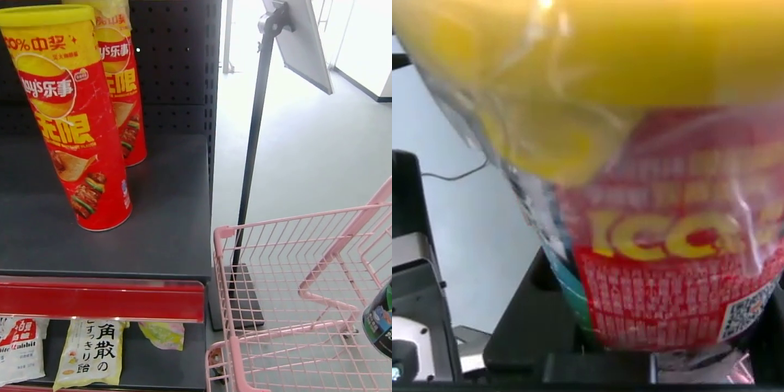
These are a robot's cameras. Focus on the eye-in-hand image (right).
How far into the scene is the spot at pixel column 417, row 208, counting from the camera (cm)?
58.6

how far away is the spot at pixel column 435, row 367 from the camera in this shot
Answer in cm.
44.0

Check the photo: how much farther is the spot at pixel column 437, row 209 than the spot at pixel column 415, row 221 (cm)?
69.2

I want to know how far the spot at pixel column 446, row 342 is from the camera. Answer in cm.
46.0

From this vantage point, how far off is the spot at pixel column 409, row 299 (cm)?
50.1

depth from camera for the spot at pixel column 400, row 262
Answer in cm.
51.7

